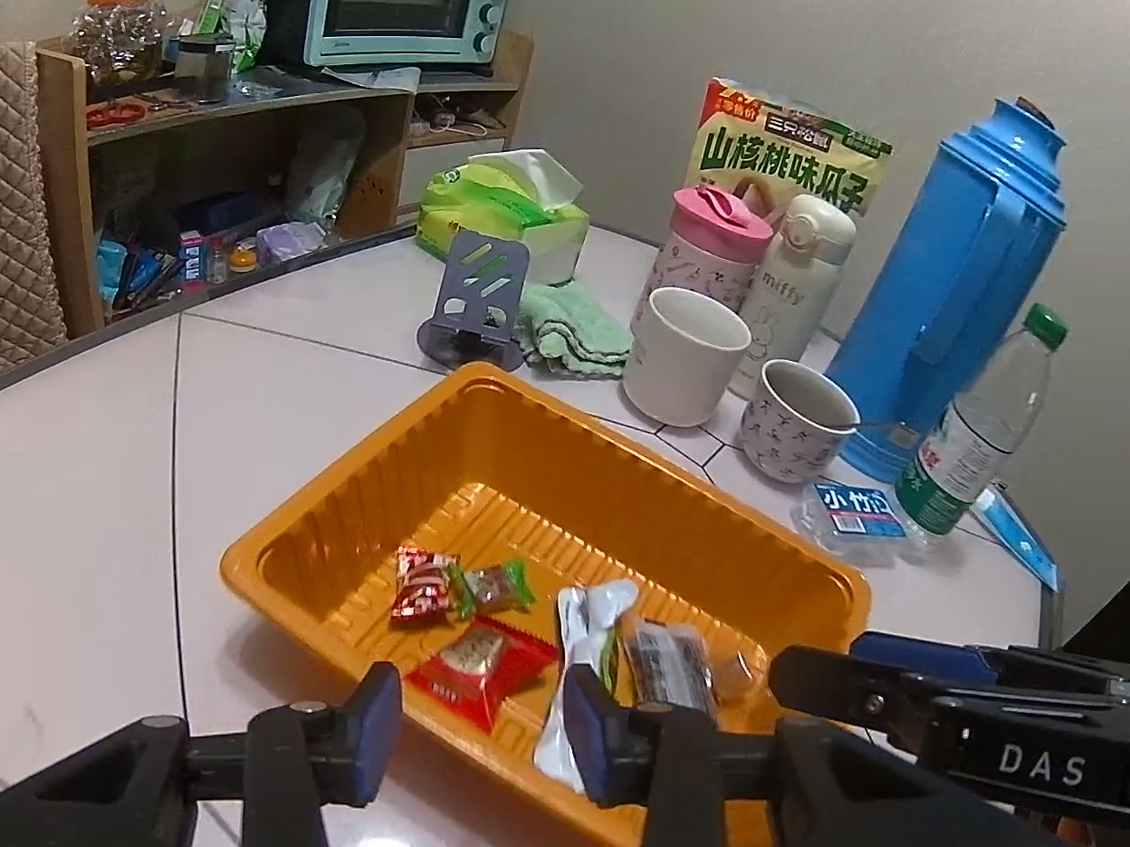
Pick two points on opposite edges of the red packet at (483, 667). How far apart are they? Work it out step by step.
Actual size ≈ 3.8 cm
Edges: (454, 640), (512, 694)
Size in the image = √((512 − 454)² + (694 − 640)²) = 79 px
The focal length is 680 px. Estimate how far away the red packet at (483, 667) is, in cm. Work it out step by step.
Distance = focal length × actual size / size in the image = 680 × 3.8 / 79 = 32.7 cm
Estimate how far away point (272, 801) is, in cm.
7.3
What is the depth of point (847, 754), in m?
0.080
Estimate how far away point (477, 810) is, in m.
0.287
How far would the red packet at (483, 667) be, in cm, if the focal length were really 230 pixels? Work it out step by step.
Distance = focal length × actual size / size in the image = 230 × 3.8 / 79 = 11.1 cm
